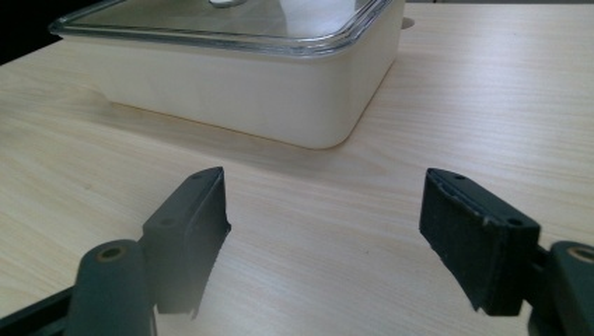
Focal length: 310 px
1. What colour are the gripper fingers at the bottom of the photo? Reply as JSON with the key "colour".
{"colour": "black"}
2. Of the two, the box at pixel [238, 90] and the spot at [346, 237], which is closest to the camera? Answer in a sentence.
The box at pixel [238, 90] and the spot at [346, 237] differ in depth, and the closer of them is the spot at [346, 237].
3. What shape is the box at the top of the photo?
Rectangular with rounded corners
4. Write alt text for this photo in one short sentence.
A lidded container sits on a wood-grain surface beyond two open gripper fingers.
